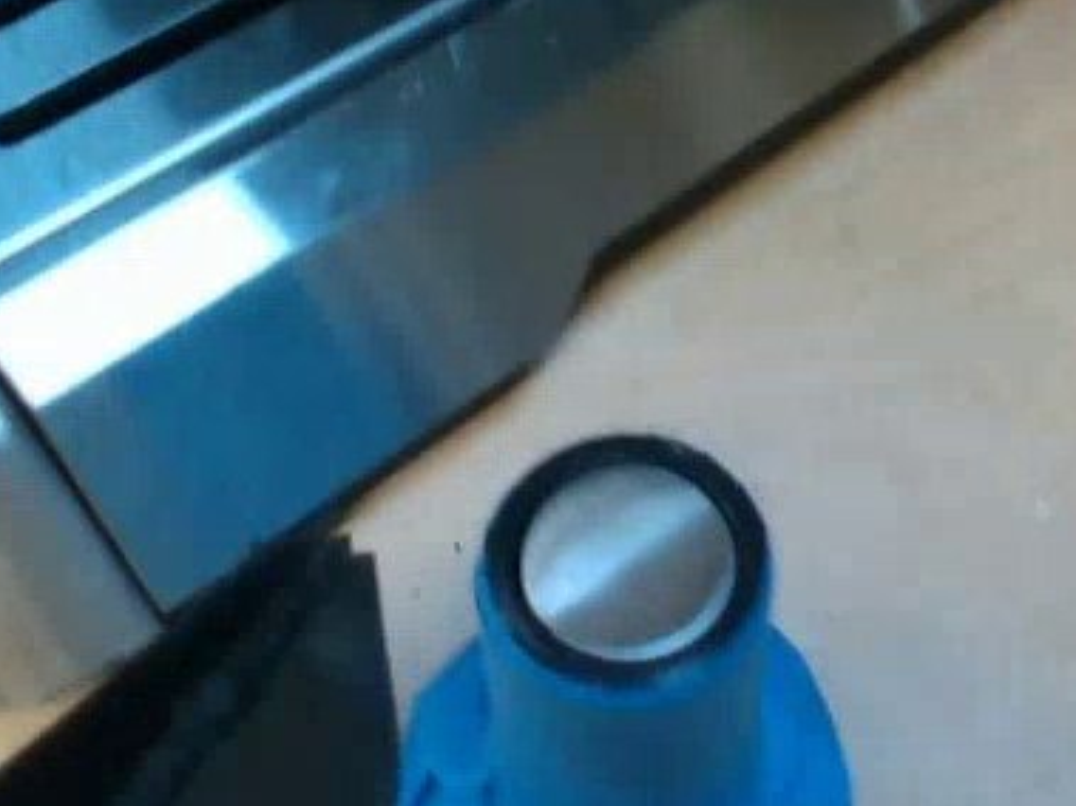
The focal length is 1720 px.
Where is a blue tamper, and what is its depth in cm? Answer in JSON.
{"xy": [628, 747], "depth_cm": 14.4}
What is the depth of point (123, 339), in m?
0.172
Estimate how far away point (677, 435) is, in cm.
23.1
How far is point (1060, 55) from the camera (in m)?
0.277
